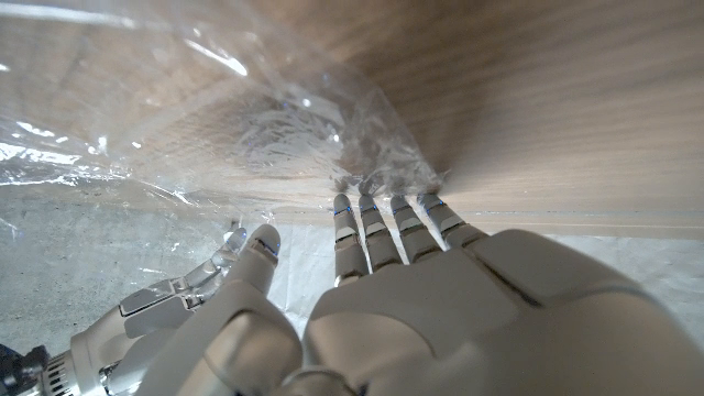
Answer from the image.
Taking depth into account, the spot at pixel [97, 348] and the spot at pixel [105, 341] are 0.006 meters apart.
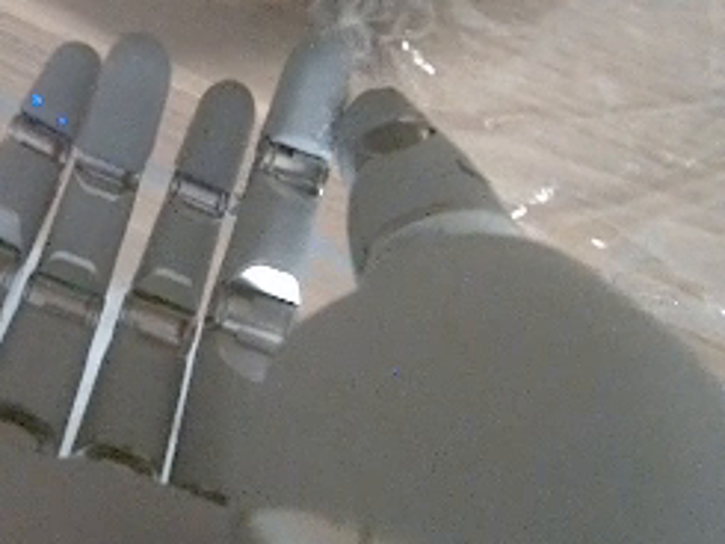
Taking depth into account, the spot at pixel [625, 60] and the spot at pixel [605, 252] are 0.073 meters apart.
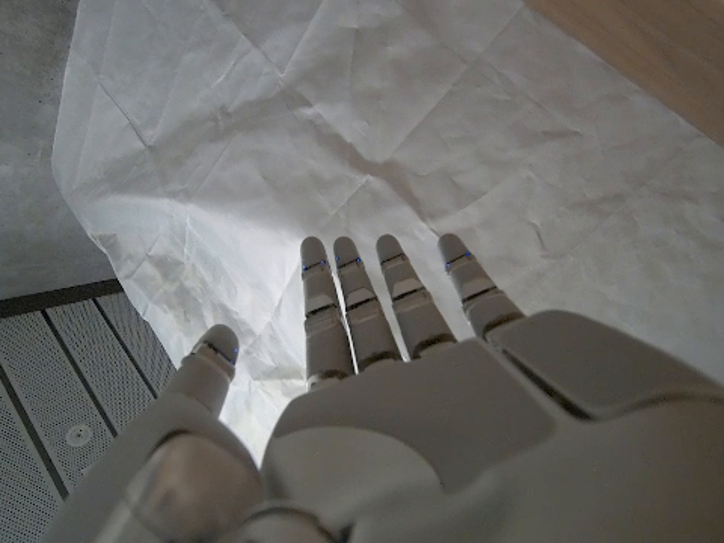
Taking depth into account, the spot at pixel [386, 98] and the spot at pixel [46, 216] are 1.311 meters apart.
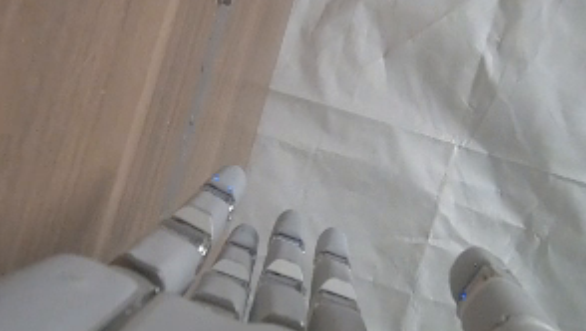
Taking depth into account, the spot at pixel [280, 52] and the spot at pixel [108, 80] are 0.413 meters apart.
